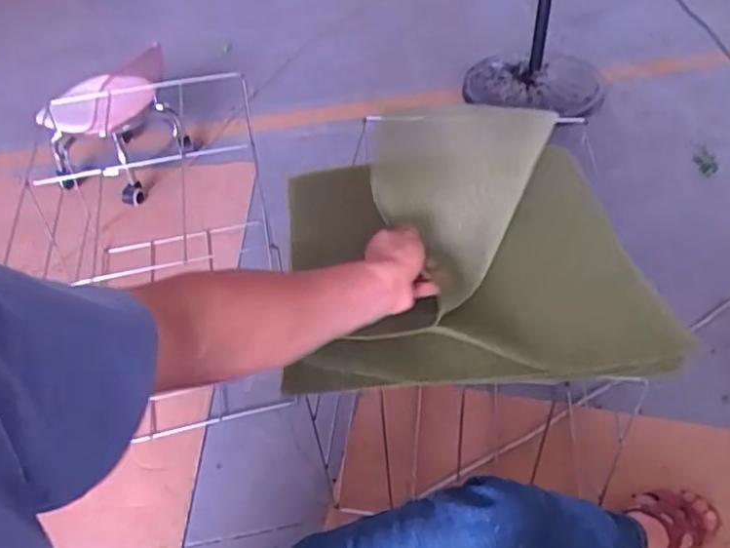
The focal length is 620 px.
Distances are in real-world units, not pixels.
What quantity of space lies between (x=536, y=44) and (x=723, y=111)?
1.892 feet

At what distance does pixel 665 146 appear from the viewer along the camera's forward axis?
5.825 ft

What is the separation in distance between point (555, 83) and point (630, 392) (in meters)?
1.136

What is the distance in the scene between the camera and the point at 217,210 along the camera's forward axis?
1597 mm

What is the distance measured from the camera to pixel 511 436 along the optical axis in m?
1.095

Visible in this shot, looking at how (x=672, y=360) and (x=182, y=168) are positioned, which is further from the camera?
(x=182, y=168)

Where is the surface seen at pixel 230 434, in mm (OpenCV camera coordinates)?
(-248, 296, 1136)

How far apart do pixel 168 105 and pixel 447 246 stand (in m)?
1.216

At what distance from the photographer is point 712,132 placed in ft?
5.819

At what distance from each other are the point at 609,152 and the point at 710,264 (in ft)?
1.855

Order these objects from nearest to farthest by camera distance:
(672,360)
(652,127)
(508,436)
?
(672,360) < (508,436) < (652,127)

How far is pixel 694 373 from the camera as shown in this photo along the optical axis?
3.762 feet

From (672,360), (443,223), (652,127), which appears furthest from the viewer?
(652,127)

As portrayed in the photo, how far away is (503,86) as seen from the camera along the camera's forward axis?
1.940m

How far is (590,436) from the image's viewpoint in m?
1.069

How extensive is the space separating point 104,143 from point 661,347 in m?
1.432

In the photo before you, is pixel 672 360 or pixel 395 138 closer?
pixel 672 360

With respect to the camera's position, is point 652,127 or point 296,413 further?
point 652,127

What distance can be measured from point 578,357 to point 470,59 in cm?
227.8

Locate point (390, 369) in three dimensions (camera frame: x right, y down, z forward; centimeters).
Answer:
(2.7, 10.2, 66.0)

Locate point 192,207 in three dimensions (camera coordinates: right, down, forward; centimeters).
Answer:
(-45.6, -17.6, 162.6)

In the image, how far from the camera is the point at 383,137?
112.4cm

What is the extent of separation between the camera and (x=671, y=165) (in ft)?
5.594
